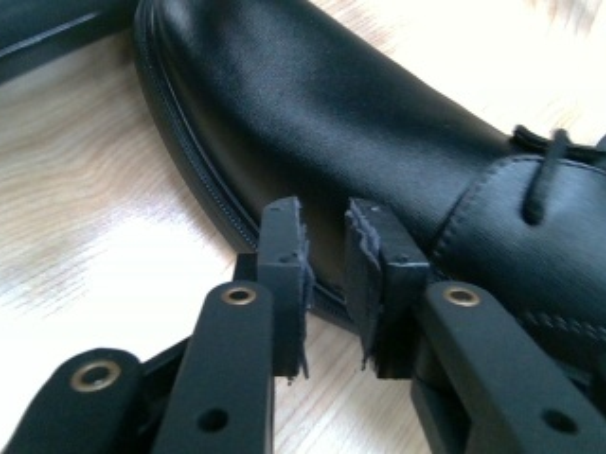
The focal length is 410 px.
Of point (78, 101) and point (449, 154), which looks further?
point (78, 101)

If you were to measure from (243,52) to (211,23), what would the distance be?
17mm

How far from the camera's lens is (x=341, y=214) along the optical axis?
124 mm

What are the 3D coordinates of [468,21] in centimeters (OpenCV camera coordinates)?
(10.5, -13.0, 26.4)

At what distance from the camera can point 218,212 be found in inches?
5.62

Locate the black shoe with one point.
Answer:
[409, 161]

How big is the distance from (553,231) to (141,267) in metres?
0.123

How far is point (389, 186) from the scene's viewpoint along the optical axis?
114 mm

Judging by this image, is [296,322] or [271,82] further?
[271,82]

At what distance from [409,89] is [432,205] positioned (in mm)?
52

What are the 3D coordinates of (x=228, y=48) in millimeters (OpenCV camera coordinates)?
(-26, -63, 143)

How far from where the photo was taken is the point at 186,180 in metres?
0.151

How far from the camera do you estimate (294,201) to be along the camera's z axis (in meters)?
0.103

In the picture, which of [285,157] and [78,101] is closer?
[285,157]

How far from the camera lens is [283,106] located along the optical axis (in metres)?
0.131

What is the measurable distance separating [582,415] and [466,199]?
6.0 centimetres

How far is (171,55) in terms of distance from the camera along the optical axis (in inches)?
5.69

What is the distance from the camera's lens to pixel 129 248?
0.141 metres
